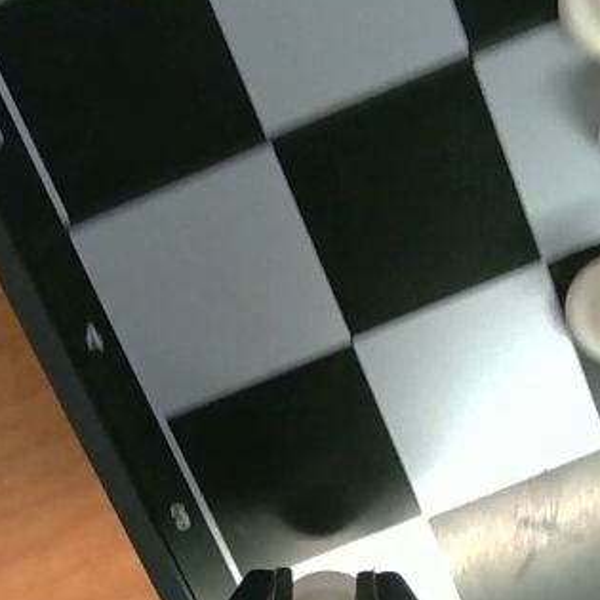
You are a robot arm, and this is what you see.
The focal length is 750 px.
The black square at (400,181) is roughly 30 millimeters across.
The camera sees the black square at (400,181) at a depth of 110 millimeters.
